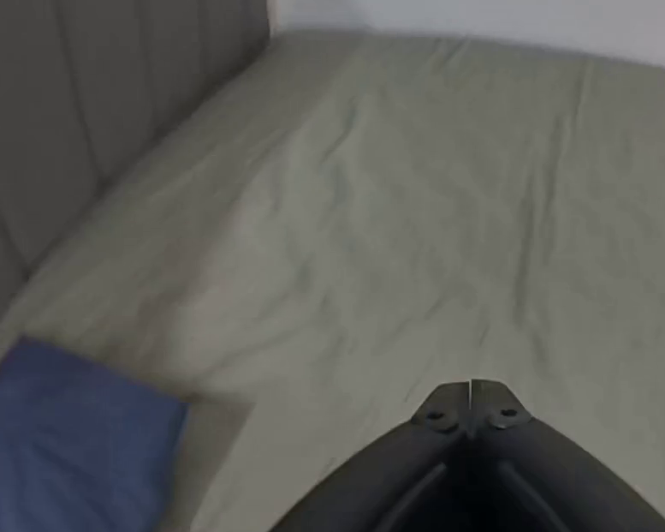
I want the one farther from the camera, pixel 323,174 or pixel 240,20.
pixel 240,20
I want the one farther from the camera, pixel 590,296 or pixel 348,128.
pixel 348,128
I want the one farther from the camera, pixel 524,130 or pixel 126,359.
pixel 524,130
depth from camera for pixel 369,116
Report lengths in centimetres. Leave out the unit.
71.4
Estimate how far pixel 126,359 lies from pixel 348,128 in the physical scene. Report lengths in centimetres. Leave out the unit.
44.3
For the log: distance between pixel 369,116 and pixel 240,20? Report lengths in centimetres. Leave out the unit.
38.9
